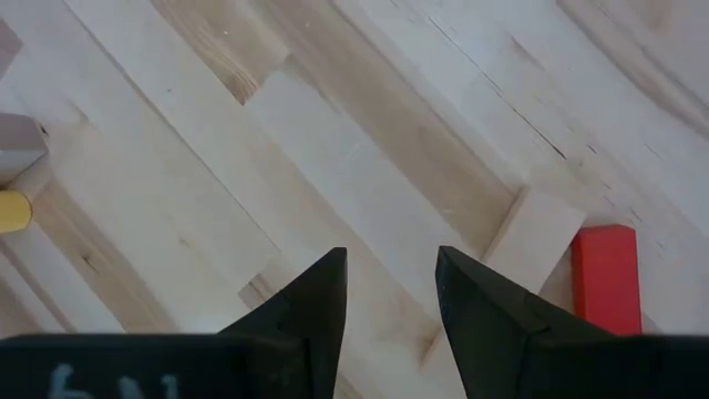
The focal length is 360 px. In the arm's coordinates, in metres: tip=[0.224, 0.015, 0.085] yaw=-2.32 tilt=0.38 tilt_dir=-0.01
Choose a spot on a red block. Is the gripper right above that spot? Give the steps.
Red block: at (604, 247)
Going straight down, the gripper lands at: (421, 224)
Gap right in the image ≈ 0.087 m
Gap up in the image ≈ -0.007 m
Image right, in the arm's axes = (cos(yaw), sin(yaw)) = (cos(-2.32), sin(-2.32)) = (-0.681, -0.732)
Image up, in the arm's axes = (-sin(yaw), cos(yaw)) = (0.732, -0.681)
Move = gap right × image right + gap up × image up = 0.087 × (-0.681, -0.732) + (-0.007) × (0.732, -0.681) = (-0.064, -0.059) m
Target = tip + move = (0.224, 0.015) + (-0.064, -0.059) = (0.160, -0.044) m
Length of the move = √((-0.064)² + (-0.059)²) = 0.087 m
Lined up (within 0.02 m)? 0.087 ≥ 0.02, so no
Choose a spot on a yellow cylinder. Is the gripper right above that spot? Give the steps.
Yellow cylinder: at (16, 206)
Going straight down, the gripper lands at: (421, 224)
Gap right in the image ≈ -0.281 m
Gap up in the image ≈ 0.004 m
Image right, in the arm's axes = (cos(yaw), sin(yaw)) = (cos(-2.32), sin(-2.32)) = (-0.681, -0.732)
Image up, in the arm's axes = (-sin(yaw), cos(yaw)) = (0.732, -0.681)
Move = gap right × image right + gap up × image up = -0.281 × (-0.681, -0.732) + 0.004 × (0.732, -0.681) = (0.194, 0.203) m
Target = tip + move = (0.224, 0.015) + (0.194, 0.203) = (0.418, 0.218) m
Length of the move = √(0.194² + 0.203²) = 0.281 m
Lined up (within 0.02 m)? 0.281 ≥ 0.02, so no
